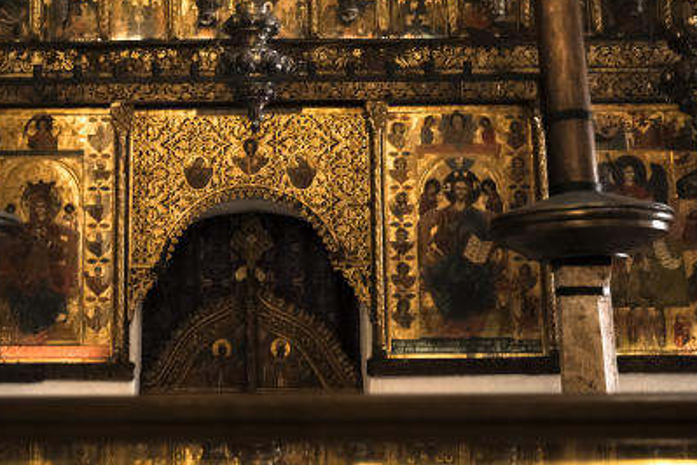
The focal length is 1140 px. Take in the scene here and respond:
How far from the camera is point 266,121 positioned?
28.3ft

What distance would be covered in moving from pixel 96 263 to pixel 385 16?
9.61 ft

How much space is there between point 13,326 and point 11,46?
2149 millimetres

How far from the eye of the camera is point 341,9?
8855mm

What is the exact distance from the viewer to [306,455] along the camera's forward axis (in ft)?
7.34

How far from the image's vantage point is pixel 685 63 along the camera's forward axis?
7980 mm

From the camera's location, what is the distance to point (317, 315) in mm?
9658

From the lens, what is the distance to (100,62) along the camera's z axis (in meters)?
8.59

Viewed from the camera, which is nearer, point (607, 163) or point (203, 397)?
point (203, 397)

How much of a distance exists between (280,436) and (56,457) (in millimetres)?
428

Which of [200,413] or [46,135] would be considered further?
[46,135]

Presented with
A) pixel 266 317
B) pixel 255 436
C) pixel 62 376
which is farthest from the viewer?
pixel 266 317

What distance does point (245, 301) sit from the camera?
378 inches

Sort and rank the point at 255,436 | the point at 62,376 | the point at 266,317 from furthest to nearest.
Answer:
the point at 266,317, the point at 62,376, the point at 255,436

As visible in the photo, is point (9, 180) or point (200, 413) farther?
point (9, 180)

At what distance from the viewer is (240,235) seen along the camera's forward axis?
31.7 feet

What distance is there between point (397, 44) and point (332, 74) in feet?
1.86

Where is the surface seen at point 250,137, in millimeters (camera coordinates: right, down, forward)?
(-746, -723, 8570)

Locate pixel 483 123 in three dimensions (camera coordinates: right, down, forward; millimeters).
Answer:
(1019, -842, 8774)

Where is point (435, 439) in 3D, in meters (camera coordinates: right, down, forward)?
(0.17, 0.40, 2.29)

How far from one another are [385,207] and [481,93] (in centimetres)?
116

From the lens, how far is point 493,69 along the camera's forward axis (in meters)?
8.81

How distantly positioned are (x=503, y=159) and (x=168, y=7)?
9.32 feet
